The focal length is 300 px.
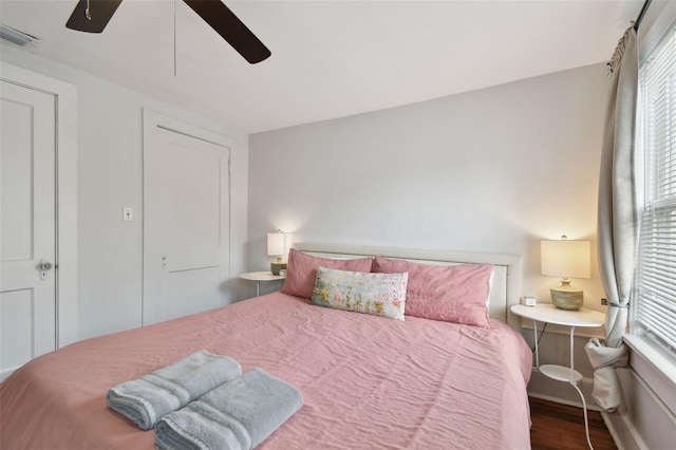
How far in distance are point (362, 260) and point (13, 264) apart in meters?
2.43

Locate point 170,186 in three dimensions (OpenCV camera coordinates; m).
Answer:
(-1.60, -0.37, 2.87)

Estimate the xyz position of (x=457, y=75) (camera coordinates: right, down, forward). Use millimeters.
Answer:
(885, -1103, 2219)

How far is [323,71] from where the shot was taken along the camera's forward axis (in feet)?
7.16

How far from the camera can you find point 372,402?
3.53 feet

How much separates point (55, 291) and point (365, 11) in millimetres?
2743

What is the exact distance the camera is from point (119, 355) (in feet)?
4.50

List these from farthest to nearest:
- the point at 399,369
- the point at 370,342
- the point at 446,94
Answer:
the point at 446,94
the point at 370,342
the point at 399,369

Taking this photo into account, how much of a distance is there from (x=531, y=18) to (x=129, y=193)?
10.1 ft

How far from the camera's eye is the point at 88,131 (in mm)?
2305

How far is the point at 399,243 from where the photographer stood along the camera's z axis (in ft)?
9.06

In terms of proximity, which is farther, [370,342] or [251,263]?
[251,263]

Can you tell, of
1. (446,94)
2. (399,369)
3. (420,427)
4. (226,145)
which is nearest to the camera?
(420,427)

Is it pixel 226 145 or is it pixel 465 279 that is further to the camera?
pixel 226 145

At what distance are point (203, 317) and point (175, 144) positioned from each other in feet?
5.91

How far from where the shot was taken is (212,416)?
856mm

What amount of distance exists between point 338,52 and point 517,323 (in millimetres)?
2282

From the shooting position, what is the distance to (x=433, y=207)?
103 inches

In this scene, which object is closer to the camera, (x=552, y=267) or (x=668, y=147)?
(x=668, y=147)

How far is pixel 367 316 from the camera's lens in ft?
6.88

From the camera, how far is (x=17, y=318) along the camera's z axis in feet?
6.57

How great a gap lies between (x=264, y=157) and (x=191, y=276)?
1557 millimetres

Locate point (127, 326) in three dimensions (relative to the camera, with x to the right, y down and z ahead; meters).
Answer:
(-1.78, 0.86, 2.54)
